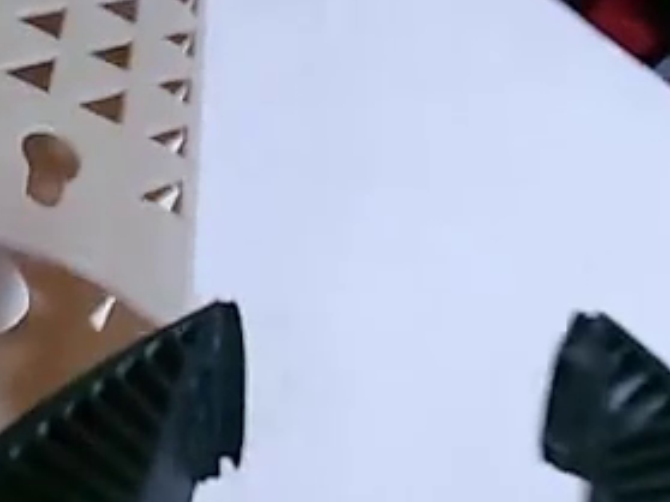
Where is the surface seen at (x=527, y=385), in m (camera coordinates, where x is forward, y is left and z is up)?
(0.366, -0.063, -0.044)

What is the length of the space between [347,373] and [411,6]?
15.9 cm

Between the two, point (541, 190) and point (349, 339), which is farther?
point (541, 190)

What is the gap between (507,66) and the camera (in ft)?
1.424

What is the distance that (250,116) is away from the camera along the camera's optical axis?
0.336 m

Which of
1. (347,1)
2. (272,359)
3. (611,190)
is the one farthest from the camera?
(611,190)

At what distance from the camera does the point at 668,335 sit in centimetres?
42.6

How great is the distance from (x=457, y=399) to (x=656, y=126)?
0.202 m

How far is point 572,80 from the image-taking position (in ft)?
1.506

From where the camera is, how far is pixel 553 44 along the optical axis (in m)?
0.460

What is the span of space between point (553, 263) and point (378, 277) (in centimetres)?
8.7

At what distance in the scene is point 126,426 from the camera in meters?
0.107

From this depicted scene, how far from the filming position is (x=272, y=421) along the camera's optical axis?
29.7 cm

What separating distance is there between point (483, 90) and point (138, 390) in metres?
0.323

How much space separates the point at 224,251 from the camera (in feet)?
1.015

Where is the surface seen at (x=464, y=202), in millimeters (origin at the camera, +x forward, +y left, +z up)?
(383, -45, 17)

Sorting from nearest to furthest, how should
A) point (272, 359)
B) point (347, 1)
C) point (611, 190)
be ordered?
point (272, 359) → point (347, 1) → point (611, 190)

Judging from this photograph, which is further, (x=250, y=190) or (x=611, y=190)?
(x=611, y=190)

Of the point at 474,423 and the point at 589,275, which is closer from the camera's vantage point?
the point at 474,423

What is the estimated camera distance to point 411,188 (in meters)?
0.369

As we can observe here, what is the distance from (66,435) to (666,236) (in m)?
0.385

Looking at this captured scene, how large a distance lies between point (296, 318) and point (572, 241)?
0.141 metres

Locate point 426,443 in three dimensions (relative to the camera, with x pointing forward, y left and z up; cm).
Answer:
(32.8, -2.7, -5.6)
